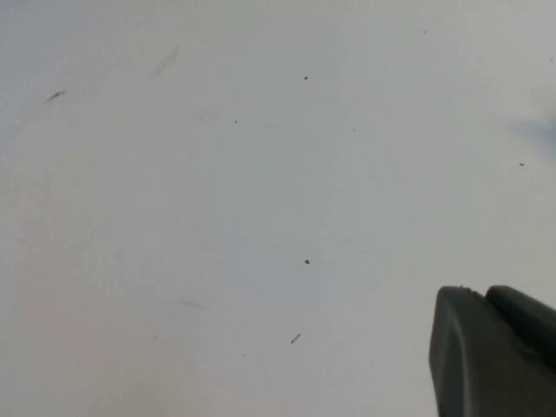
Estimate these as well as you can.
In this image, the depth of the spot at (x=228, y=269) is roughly 11 inches.
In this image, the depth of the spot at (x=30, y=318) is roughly 10 inches.
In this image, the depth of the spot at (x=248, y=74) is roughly 17 inches.
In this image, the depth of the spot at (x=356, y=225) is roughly 12 inches.
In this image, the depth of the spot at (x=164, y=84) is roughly 17 inches.
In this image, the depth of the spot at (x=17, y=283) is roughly 11 inches.
